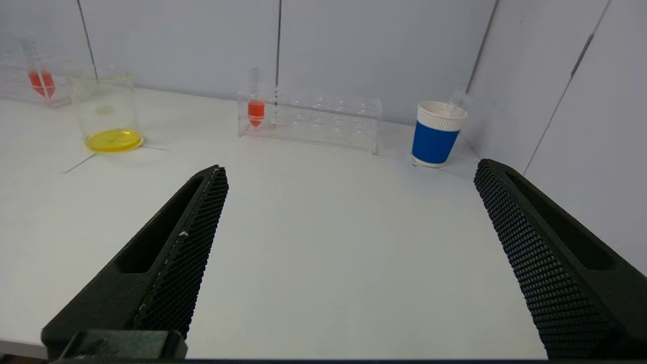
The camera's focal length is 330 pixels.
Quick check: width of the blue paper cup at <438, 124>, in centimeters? About 6.3 cm
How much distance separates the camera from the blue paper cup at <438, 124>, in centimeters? About 49.6 cm
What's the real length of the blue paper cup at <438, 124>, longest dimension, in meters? About 0.111 m
